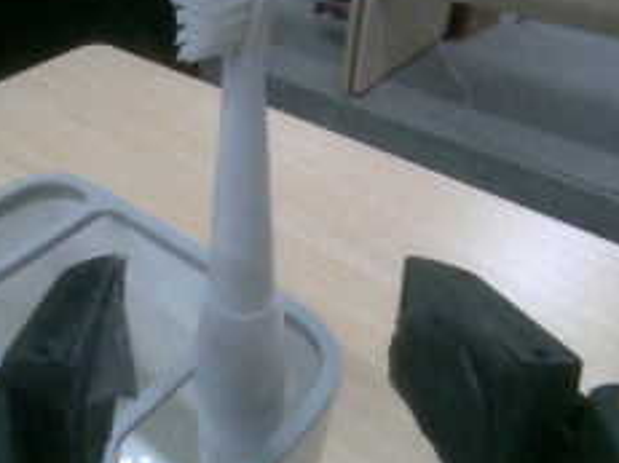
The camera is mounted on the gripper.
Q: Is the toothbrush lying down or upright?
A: Standing upright
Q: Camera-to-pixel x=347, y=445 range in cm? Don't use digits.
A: twenty-seven centimetres
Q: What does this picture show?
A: A white electric toothbrush stands in a grey and white divided holder on a light wood table, with dark gripper fingers on either side.
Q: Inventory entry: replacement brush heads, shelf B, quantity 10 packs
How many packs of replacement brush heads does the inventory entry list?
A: 10 packs
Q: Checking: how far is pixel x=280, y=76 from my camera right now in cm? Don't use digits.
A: two hundred twenty-four centimetres
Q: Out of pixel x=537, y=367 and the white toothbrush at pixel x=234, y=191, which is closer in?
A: pixel x=537, y=367
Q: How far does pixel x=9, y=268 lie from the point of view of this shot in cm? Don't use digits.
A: nineteen centimetres
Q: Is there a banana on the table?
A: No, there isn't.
